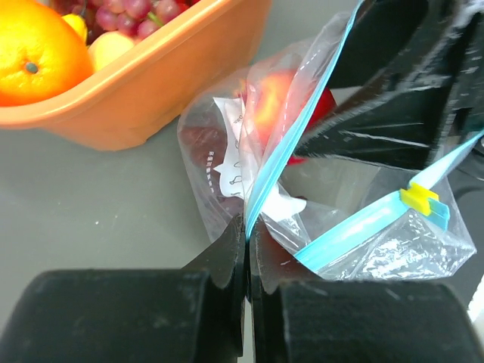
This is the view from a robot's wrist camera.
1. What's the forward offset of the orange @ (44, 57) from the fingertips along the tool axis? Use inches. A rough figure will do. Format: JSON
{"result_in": 4}
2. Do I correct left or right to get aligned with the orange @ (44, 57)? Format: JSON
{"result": "left"}
